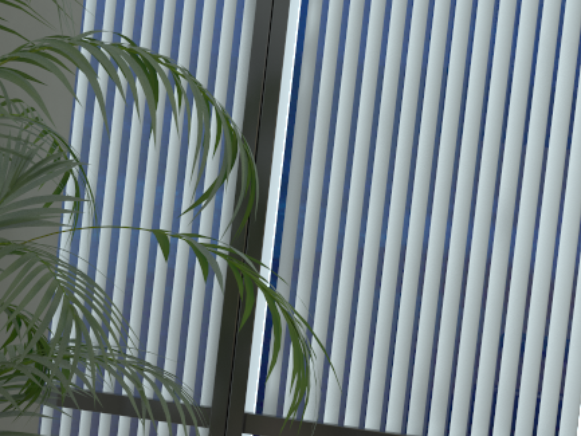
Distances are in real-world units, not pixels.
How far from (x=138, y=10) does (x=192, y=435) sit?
1.71m

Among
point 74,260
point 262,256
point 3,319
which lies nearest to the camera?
point 3,319

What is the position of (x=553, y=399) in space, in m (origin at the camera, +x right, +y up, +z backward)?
(0.98, -0.67, -4.34)

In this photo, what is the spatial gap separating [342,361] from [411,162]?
81 cm

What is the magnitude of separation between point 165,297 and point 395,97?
3.96ft

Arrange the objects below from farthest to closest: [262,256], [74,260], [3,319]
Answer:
[74,260] > [262,256] > [3,319]

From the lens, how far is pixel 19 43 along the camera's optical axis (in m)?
4.15

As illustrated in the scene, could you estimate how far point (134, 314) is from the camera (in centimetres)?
473

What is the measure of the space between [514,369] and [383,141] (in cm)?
100

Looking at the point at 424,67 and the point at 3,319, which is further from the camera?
the point at 424,67

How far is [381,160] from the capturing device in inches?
178

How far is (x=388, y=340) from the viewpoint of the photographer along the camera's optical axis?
448cm

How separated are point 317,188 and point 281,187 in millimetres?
165

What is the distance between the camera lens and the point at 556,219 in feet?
14.3

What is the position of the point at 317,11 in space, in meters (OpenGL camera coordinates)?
(0.11, 0.79, -4.60)

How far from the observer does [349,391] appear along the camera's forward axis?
454cm

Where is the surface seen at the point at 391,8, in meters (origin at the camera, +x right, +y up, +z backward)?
(0.39, 0.80, -4.59)

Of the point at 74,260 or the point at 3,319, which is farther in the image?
the point at 74,260

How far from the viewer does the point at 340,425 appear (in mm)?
4443

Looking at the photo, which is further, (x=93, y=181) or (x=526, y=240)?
(x=93, y=181)

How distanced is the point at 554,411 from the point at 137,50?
2.36m

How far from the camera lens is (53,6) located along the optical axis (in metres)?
4.38

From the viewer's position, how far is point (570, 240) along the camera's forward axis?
14.3 ft
